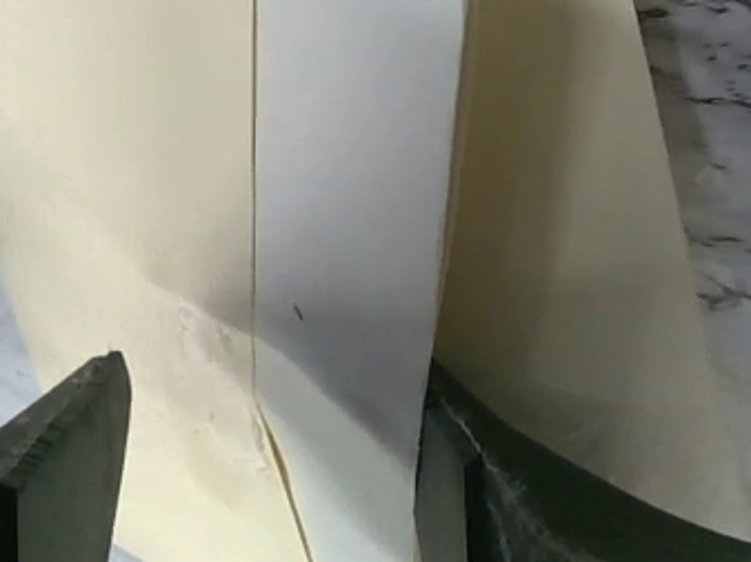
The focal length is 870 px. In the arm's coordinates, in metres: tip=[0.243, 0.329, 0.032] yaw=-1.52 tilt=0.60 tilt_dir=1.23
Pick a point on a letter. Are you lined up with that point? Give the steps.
Letter: at (358, 218)
Where the gripper would land if it went straight down: (291, 350)
Offset right in the image ≈ 0.013 m
Offset up in the image ≈ 0.032 m
Image right, in the arm's axes = (cos(yaw), sin(yaw)) = (cos(-1.52), sin(-1.52)) = (0.051, -0.999)
Image up, in the arm's axes = (-sin(yaw), cos(yaw)) = (0.999, 0.051)
Move = offset right × image right + offset up × image up = 0.013 × (0.051, -0.999) + 0.032 × (0.999, 0.051) = (0.033, -0.011) m
Target = tip + move = (0.243, 0.329) + (0.033, -0.011) = (0.276, 0.318) m
Length of the move = √(0.033² + (-0.011)²) = 0.035 m
Lined up (within 0.02 m)? 0.035 ≥ 0.02, so no
